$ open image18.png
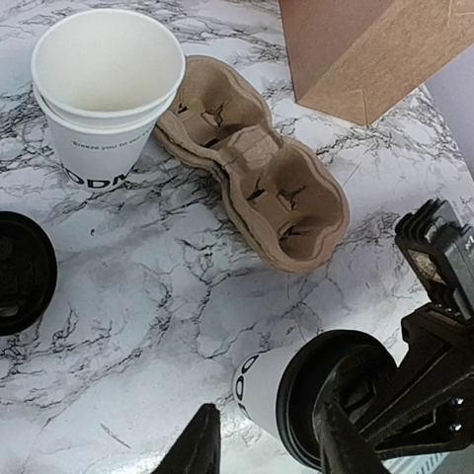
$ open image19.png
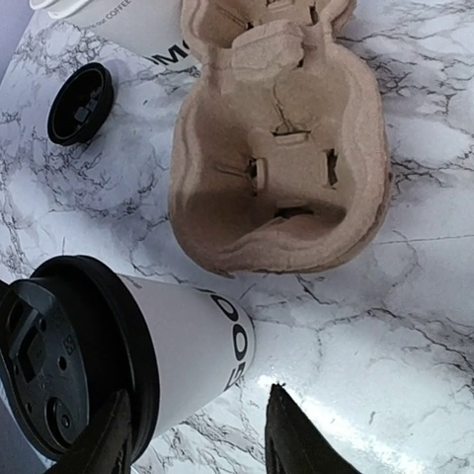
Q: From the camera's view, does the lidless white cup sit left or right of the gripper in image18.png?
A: Left.
